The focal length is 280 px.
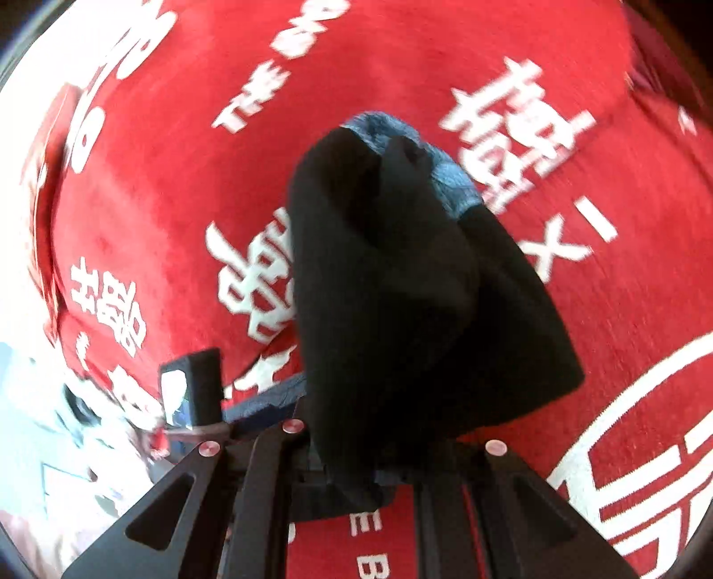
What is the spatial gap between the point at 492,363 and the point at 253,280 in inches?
11.65

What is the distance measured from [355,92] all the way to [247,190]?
0.504ft

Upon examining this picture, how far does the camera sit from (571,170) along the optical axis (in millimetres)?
194

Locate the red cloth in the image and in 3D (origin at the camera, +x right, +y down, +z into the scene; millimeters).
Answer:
[178,178], at (-210, -150, 260)

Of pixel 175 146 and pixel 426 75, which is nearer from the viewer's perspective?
pixel 426 75

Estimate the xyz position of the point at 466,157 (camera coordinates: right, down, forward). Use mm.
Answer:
(108, -137, 219)

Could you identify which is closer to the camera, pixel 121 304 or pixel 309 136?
pixel 309 136

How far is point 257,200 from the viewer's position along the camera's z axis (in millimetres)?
275

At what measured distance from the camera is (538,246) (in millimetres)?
205

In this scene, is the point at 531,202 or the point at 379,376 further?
the point at 531,202

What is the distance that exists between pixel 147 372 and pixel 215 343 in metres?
0.359

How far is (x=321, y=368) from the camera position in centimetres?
7.6

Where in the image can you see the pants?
[401, 289]

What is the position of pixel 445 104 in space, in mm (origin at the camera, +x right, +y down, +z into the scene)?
(86, -182, 195)

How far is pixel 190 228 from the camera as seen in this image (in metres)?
0.294

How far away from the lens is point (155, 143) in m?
0.235

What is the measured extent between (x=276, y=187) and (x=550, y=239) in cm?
27.7

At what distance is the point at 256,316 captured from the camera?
1.154ft

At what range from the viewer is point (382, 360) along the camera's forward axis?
7.2cm
